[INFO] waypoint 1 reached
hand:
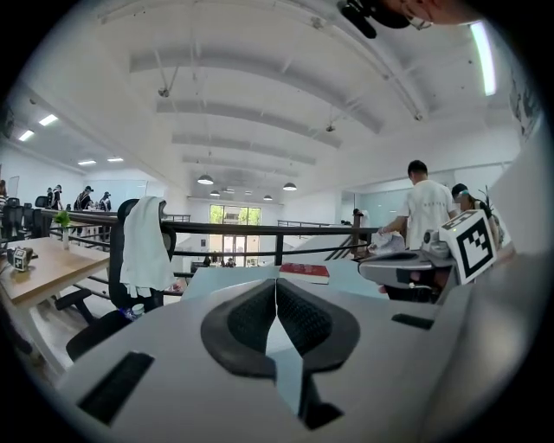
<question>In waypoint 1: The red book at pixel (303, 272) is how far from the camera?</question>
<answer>2.2 ft</answer>
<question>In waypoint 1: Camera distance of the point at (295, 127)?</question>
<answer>11.2 ft</answer>
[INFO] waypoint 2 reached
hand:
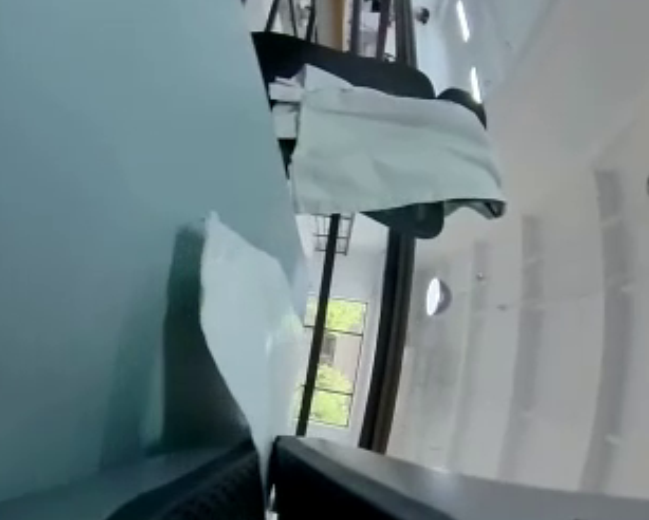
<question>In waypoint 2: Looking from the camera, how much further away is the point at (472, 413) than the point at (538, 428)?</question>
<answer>4.5 ft</answer>
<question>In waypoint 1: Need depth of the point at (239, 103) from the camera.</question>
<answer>8.4 ft</answer>
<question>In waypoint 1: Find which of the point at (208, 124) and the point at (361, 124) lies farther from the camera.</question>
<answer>the point at (208, 124)</answer>
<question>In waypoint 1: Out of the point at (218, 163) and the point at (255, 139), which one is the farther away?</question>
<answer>the point at (218, 163)</answer>
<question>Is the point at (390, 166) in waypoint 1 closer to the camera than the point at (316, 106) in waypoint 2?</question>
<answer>no</answer>
